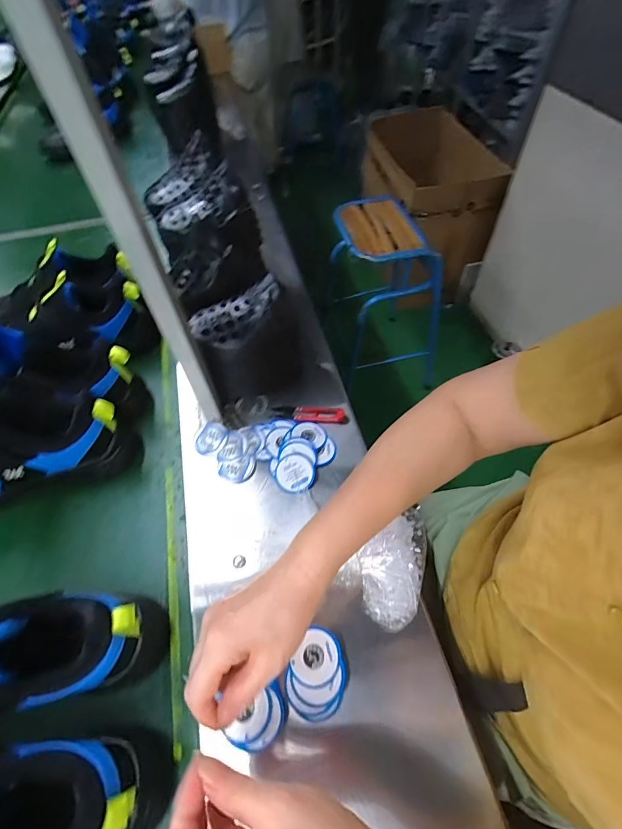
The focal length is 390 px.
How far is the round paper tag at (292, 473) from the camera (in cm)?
49.1
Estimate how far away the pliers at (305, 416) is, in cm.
54.6
